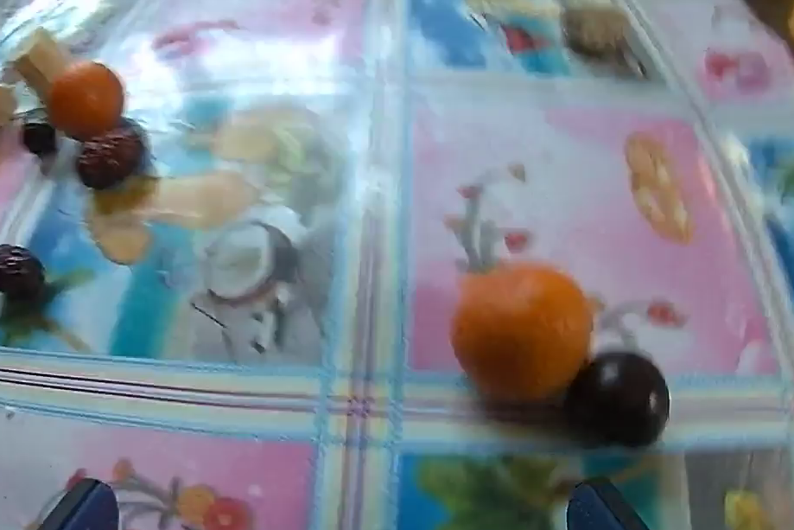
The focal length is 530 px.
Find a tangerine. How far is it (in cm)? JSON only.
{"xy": [522, 319], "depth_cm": 12.2}
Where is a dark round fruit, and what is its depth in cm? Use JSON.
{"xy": [618, 397], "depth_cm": 11.9}
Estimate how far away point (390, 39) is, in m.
0.226
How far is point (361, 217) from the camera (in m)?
0.175
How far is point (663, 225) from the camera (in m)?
0.163
